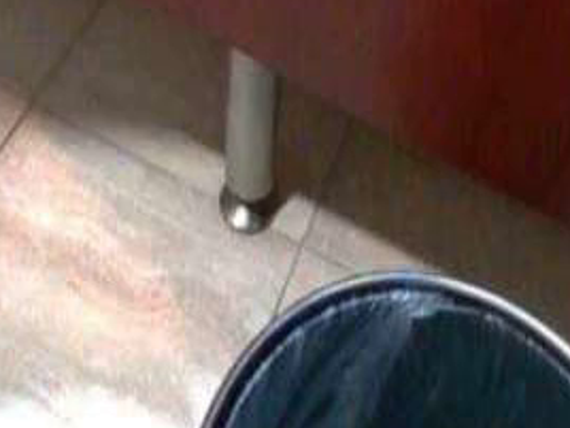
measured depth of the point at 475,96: 446 mm.
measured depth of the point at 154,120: 710 mm.
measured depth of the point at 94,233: 638 mm.
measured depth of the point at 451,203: 707 mm.
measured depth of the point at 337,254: 664 mm.
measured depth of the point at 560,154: 440 mm.
